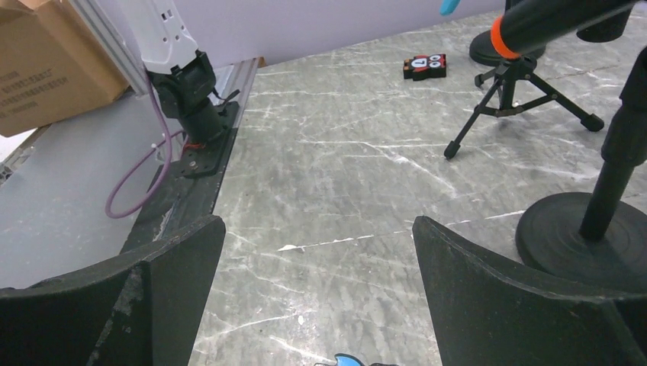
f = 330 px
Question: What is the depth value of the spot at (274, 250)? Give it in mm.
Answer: Around 382 mm

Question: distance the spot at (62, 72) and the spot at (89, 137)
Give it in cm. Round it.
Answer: Around 16 cm

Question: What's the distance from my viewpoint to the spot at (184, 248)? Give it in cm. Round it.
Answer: Around 11 cm

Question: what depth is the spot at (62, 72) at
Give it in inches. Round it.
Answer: Around 28 in

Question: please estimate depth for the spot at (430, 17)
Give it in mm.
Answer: Around 716 mm

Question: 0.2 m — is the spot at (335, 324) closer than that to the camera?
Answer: No

